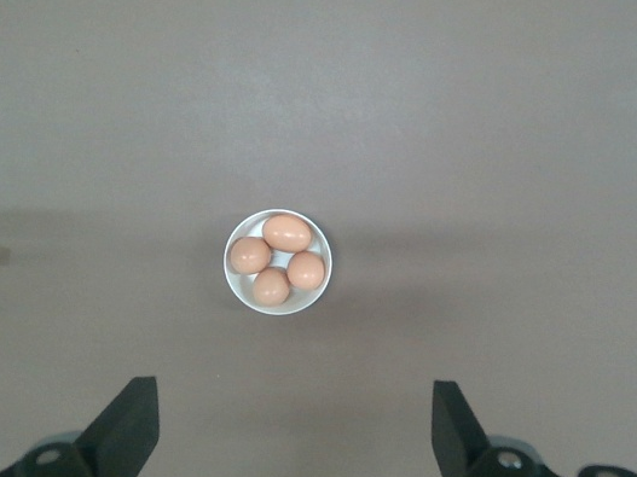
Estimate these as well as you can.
For the fingers to line up with the smooth tan-orange egg seen at (250,252), the hand should shift 7.3 cm left.
Straight-line range from the fingertips to the bowl seen at (301,298): 37.4 cm.
